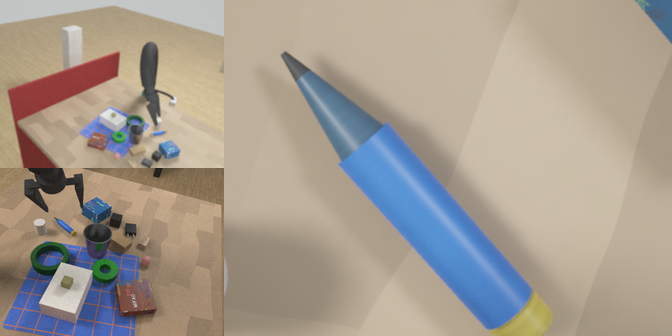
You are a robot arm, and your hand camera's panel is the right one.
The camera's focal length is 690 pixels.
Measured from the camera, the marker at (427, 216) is 19.1 cm away.
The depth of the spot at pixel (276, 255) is 20.6 cm.
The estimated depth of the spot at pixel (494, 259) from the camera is 19.7 cm.
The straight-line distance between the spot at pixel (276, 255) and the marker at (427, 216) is 4.9 cm.
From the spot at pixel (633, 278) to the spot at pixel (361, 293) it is 8.6 cm.
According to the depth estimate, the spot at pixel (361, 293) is 21.0 cm from the camera.
